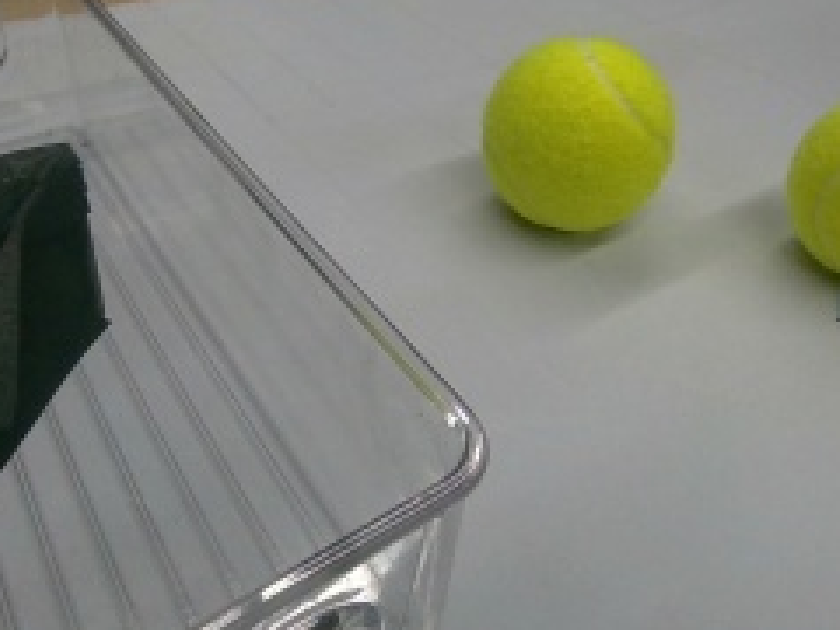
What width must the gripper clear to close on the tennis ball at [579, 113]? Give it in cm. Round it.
6 centimeters
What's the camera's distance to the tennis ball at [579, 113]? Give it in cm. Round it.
24 centimeters
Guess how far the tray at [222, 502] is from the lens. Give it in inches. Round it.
7 inches
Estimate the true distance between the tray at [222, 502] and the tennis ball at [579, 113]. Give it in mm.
149 millimeters
